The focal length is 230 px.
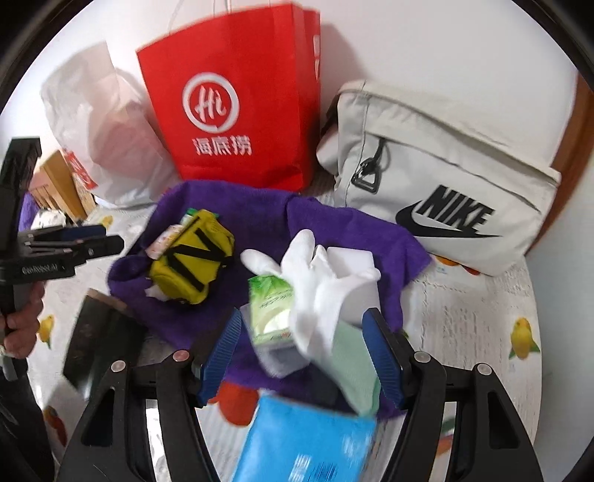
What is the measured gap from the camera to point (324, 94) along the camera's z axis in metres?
0.30

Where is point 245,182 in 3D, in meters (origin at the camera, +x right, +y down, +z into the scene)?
(-0.083, -0.103, 0.320)

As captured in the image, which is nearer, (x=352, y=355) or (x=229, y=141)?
(x=352, y=355)

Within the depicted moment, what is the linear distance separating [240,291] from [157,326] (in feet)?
0.33

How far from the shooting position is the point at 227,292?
9.59 inches

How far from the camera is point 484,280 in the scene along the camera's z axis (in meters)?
0.25

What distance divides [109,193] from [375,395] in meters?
0.47

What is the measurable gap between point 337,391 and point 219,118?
12.63 inches

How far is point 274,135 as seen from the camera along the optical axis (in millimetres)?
253

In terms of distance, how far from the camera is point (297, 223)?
27.0 centimetres

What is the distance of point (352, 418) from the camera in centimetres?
12.7

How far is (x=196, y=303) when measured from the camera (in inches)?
8.77

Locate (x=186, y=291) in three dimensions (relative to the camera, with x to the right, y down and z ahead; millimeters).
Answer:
(-119, 41, 211)

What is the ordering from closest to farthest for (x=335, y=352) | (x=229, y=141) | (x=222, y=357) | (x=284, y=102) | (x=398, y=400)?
(x=398, y=400) < (x=222, y=357) < (x=335, y=352) < (x=284, y=102) < (x=229, y=141)

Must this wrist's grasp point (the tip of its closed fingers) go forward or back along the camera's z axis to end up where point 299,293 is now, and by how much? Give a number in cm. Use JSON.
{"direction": "forward", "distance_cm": 4.8}

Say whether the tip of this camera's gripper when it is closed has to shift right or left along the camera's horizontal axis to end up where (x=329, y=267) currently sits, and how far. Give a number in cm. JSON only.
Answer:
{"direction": "right", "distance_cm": 2.3}

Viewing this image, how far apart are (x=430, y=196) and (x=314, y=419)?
23.6 cm

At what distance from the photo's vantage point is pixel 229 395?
18.3 cm

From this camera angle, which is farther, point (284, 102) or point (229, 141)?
point (229, 141)

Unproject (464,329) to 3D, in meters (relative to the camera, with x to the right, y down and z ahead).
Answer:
(0.192, 0.091, 0.209)

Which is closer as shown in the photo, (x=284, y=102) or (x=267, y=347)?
(x=267, y=347)

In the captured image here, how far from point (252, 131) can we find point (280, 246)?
15.0 centimetres

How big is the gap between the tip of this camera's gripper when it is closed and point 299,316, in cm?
4.0

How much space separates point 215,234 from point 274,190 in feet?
0.31

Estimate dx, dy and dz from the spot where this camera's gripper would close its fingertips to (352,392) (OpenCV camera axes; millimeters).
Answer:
(34, 62, 6)

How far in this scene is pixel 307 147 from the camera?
0.28 meters

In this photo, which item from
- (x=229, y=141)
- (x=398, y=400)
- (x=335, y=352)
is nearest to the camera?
(x=398, y=400)
